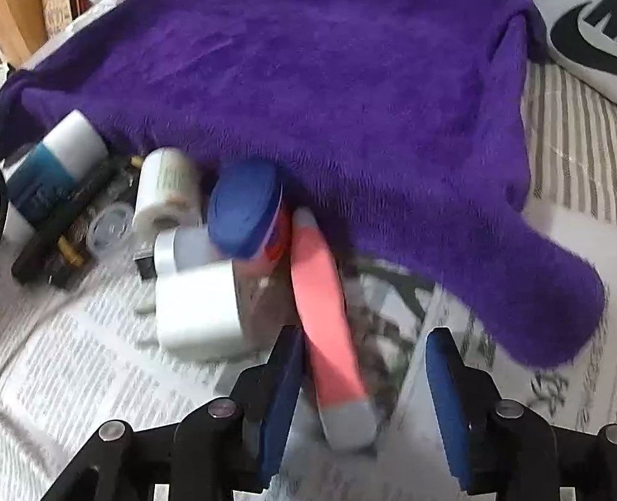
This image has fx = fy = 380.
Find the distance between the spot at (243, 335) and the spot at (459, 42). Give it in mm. 225
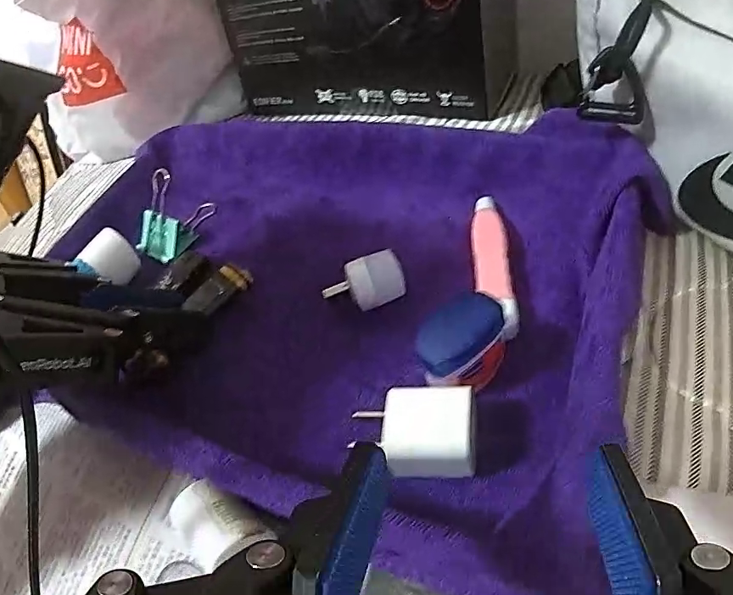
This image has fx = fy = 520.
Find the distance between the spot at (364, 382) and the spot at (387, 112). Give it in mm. 237
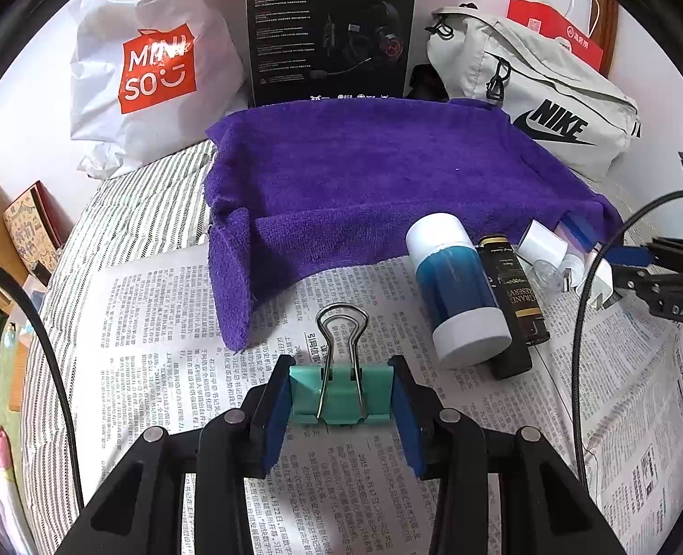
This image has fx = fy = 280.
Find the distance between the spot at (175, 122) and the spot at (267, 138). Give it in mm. 114
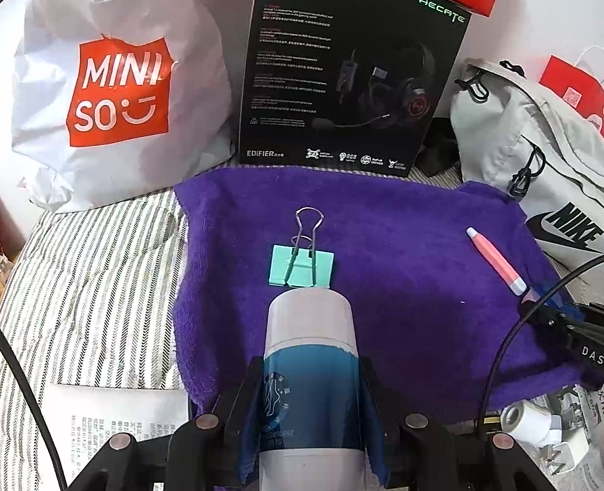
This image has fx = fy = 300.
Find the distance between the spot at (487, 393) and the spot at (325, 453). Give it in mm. 150
